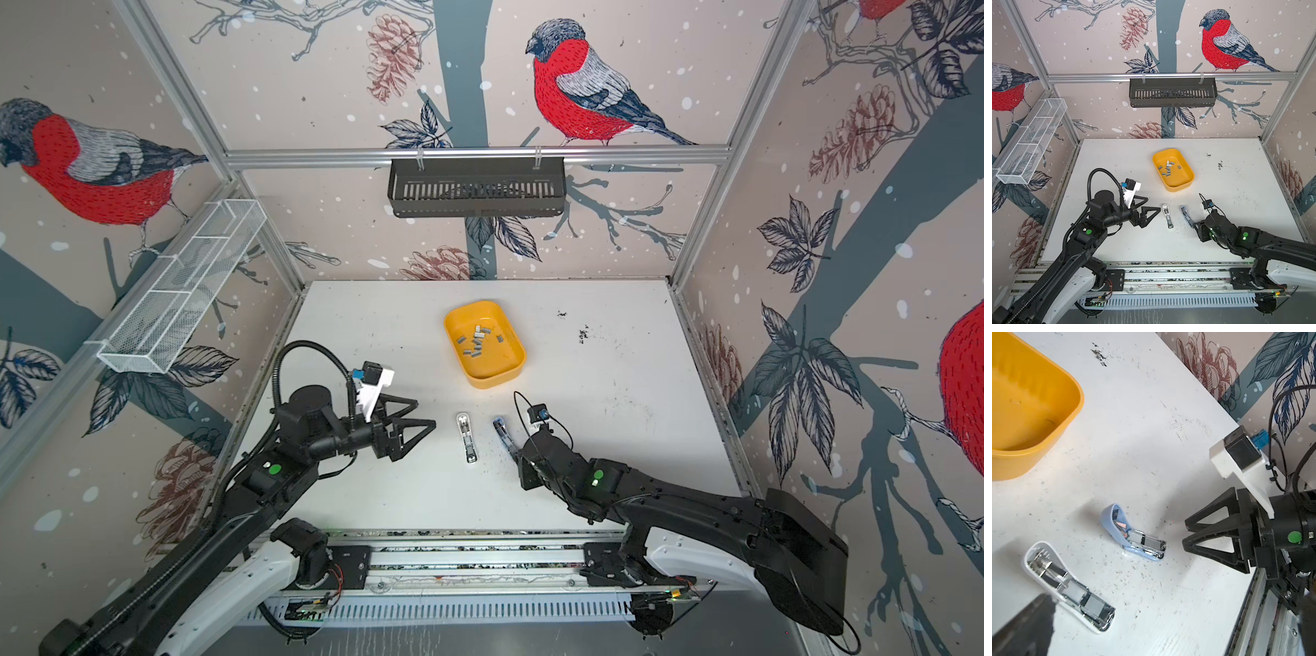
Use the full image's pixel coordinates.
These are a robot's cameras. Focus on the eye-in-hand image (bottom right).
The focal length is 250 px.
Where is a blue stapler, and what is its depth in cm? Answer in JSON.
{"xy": [1133, 534], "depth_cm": 31.7}
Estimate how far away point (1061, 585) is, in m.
0.240
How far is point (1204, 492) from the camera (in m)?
0.463
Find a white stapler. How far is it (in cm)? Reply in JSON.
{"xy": [1068, 588], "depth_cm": 24.4}
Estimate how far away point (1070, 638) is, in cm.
23.7
